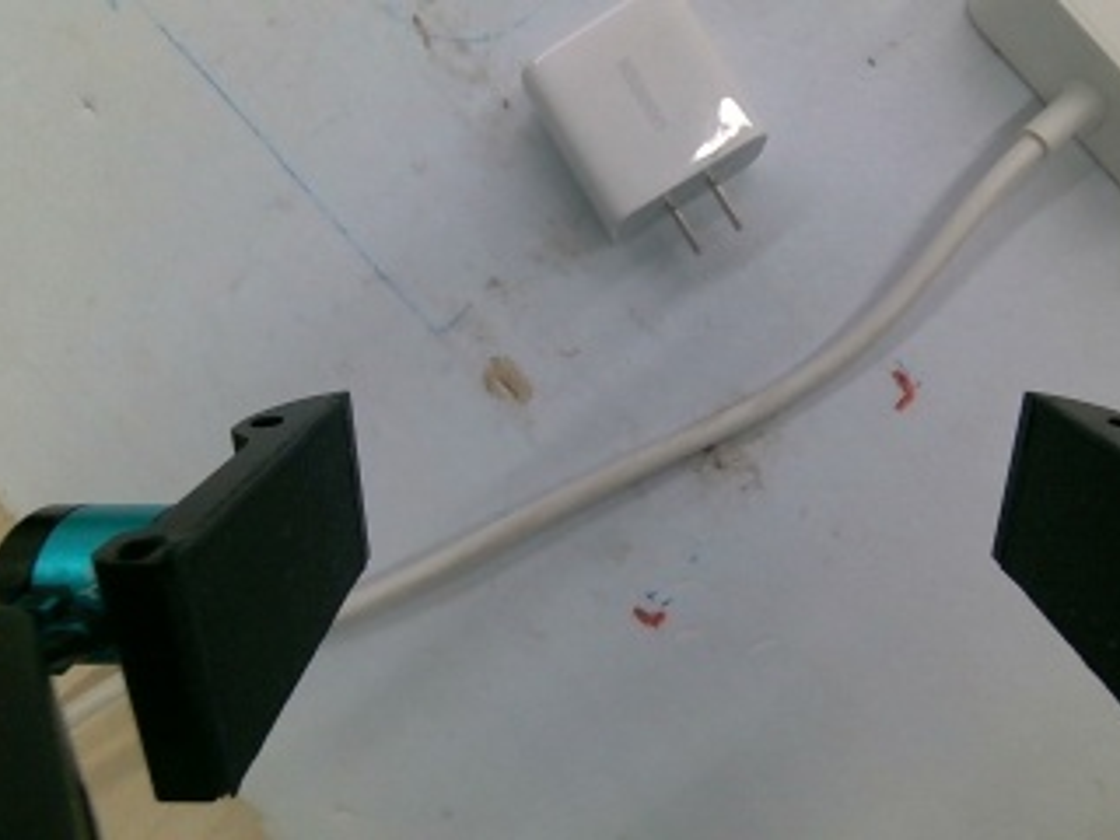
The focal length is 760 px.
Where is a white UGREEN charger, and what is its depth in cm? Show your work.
Location: (631, 85)
Edge pixels: (578, 175), (732, 84)
Apparent size = √((732 − 578)² + (175 − 84)²) = 179 px
Real size ≈ 4.5 cm
Distance = focal length × real size ÷ apparent size = 760 × 4.5 ÷ 179 = 19.1 cm
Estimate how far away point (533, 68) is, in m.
0.195
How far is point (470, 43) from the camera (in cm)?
22.2
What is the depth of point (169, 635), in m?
0.065
